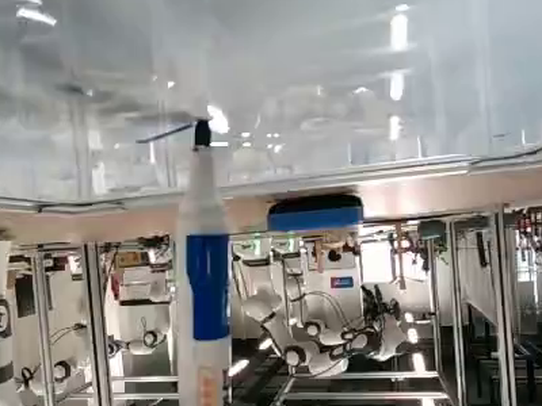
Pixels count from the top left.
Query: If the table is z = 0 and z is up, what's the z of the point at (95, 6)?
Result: approx. 0.0 in
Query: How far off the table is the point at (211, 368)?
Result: approx. 2.7 in
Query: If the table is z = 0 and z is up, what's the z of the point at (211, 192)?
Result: approx. 1.0 in
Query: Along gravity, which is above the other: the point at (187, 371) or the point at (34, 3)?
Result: the point at (187, 371)
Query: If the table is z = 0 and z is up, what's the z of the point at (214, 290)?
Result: approx. 1.9 in
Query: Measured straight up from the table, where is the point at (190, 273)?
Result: approx. 1.8 in
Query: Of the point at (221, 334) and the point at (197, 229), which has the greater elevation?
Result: the point at (221, 334)
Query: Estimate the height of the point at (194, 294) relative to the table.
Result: approx. 2.0 in
